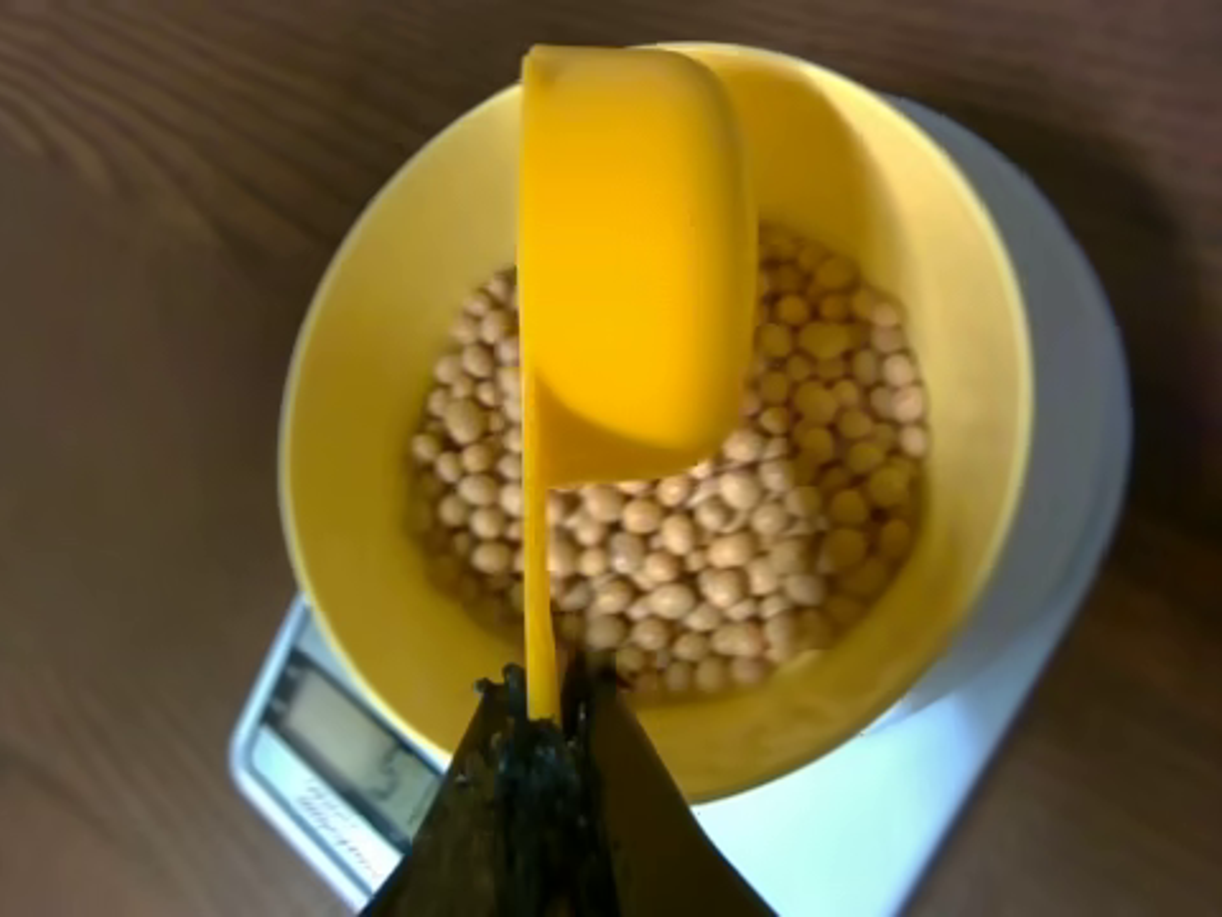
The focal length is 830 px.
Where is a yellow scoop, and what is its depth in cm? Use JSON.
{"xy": [632, 179], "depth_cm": 10.4}
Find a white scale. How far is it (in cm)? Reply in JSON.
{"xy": [831, 836], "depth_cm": 15.2}
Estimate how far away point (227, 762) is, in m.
0.245
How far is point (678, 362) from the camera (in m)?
0.106
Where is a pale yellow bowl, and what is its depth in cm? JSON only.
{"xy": [859, 182], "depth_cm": 12.8}
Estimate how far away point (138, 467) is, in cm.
28.9
